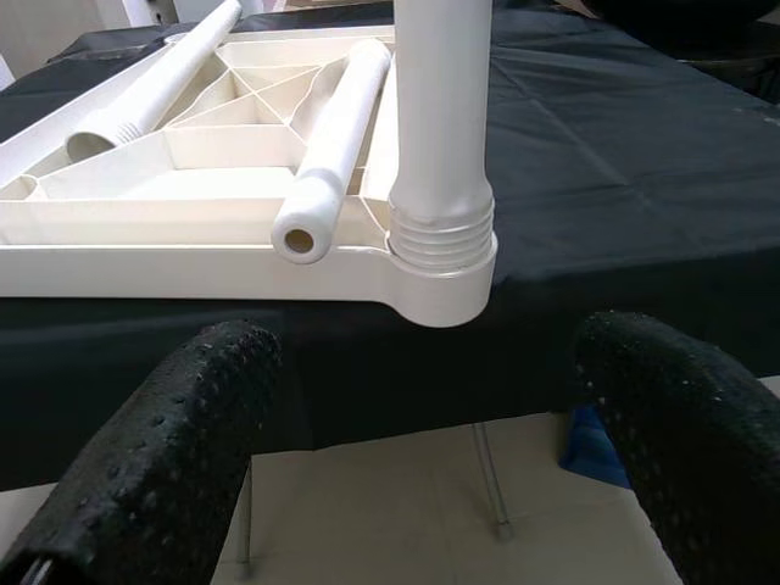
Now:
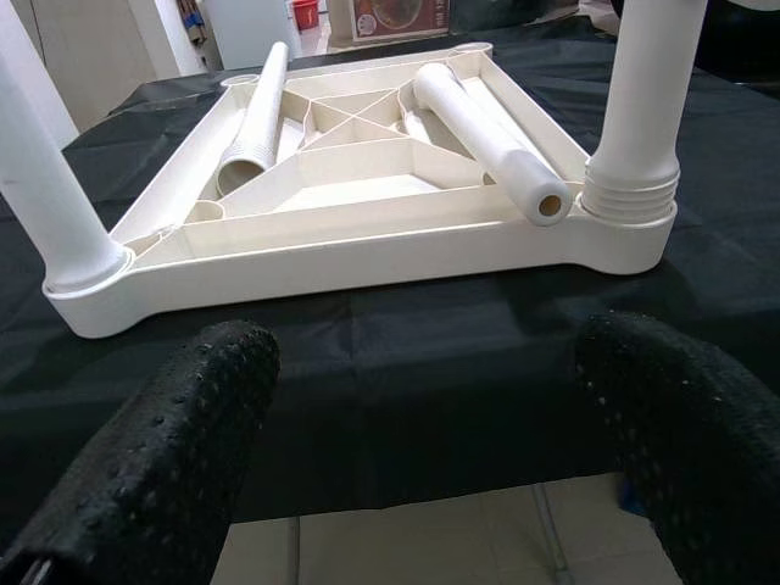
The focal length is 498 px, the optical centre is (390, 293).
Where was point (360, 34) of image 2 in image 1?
out of view
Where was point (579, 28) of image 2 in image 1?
[537, 1]
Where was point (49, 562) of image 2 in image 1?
on the gripper
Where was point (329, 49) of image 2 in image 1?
[286, 7]
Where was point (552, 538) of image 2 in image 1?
[495, 495]
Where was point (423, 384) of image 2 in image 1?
[353, 325]
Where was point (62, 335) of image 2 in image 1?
out of view
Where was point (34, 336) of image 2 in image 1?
out of view
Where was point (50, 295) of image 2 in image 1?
out of view
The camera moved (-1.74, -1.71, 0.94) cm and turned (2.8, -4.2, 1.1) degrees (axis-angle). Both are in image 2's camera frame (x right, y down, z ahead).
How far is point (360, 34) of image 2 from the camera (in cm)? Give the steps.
Same point in image 1: out of view, so can't triangulate
Depth by eye ≈ 97.0 cm
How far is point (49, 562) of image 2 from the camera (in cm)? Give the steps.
Same point in image 1: it moves with the camera, so can't triangulate
Depth by eye ≈ 5.0 cm
